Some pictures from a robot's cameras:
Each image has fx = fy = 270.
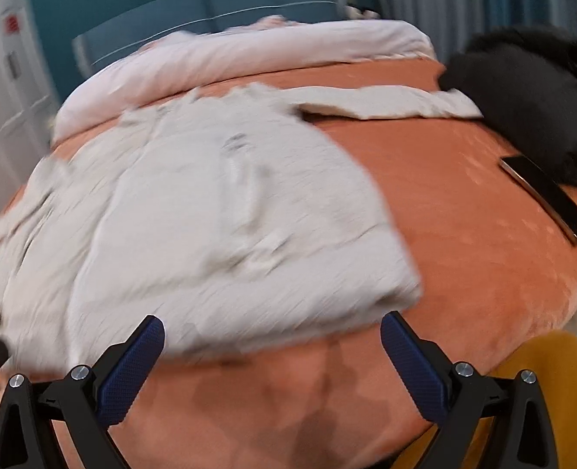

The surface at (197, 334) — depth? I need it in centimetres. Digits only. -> 12.3
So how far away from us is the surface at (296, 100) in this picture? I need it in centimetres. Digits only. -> 37.9
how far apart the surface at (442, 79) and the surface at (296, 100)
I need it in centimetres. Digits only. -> 34.4
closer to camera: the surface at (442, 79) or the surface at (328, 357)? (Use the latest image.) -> surface at (328, 357)
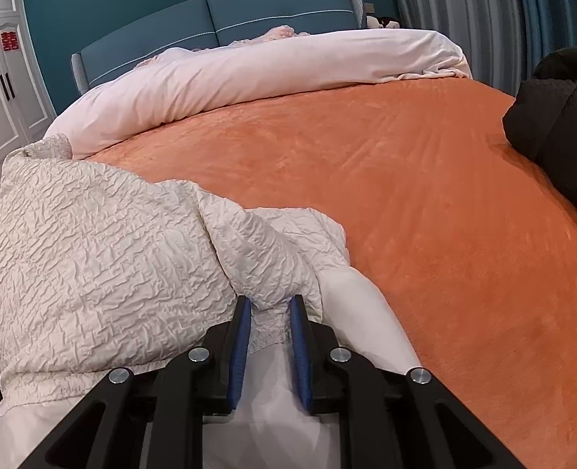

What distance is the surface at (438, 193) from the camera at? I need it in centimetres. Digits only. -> 22.5
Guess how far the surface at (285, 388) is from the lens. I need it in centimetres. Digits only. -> 9.3
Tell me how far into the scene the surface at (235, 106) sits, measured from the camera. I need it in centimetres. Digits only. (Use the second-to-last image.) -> 44.4
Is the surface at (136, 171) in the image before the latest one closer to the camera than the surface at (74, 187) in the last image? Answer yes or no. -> no
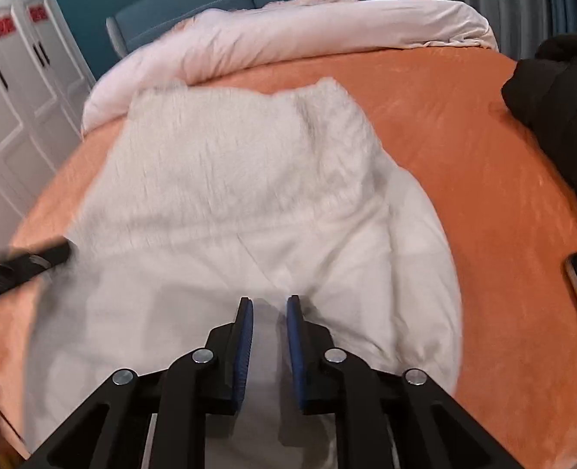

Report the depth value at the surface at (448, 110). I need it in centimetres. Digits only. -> 33.4
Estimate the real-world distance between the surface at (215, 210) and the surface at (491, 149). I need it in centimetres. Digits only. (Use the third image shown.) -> 33.8
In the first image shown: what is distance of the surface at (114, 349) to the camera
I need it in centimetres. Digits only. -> 7.4
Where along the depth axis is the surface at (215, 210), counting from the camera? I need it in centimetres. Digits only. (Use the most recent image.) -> 16.0
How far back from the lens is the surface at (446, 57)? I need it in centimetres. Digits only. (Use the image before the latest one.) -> 67.8
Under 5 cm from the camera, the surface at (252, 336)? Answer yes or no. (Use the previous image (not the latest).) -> no
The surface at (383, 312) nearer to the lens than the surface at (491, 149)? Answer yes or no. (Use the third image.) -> yes
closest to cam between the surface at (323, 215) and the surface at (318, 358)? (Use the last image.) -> surface at (318, 358)
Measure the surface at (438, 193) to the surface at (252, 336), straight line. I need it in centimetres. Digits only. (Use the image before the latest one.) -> 21.4
